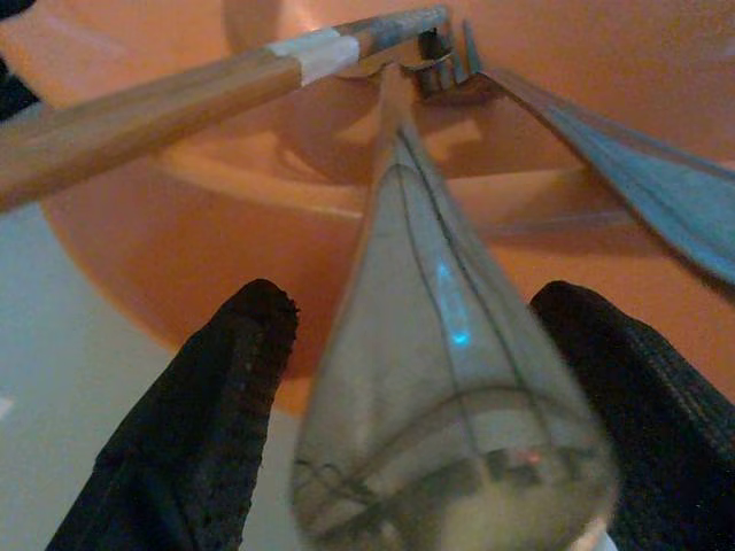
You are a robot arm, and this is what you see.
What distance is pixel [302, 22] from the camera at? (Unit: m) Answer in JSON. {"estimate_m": 0.154}
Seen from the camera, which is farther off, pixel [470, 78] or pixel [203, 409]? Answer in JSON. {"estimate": "pixel [470, 78]"}
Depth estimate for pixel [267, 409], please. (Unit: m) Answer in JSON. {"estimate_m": 0.082}
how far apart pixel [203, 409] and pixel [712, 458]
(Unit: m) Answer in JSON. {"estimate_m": 0.067}
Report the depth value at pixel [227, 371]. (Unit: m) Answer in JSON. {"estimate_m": 0.070}
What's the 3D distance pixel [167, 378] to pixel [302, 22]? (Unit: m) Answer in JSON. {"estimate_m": 0.132}
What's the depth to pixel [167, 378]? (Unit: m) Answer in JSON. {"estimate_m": 0.069}
